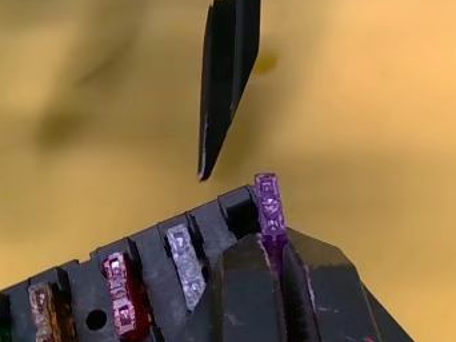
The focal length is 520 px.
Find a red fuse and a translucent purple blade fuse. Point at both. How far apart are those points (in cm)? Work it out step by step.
Red fuse: pixel (131, 317), depth ≈ 11.1 cm
Translucent purple blade fuse: pixel (188, 266), depth ≈ 11.7 cm
Offset across the image ≈ 1.6 cm
Depth offset = 11.7 - 11.1 = 0.6 cm
Total distance = √(offset across the image² + depth offset²) = √(1.6² + 0.6²) = 1.7 cm
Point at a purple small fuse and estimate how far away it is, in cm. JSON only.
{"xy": [271, 213], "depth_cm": 10.5}
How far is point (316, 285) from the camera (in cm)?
7.4
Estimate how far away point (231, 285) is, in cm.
7.4
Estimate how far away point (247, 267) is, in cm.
7.8
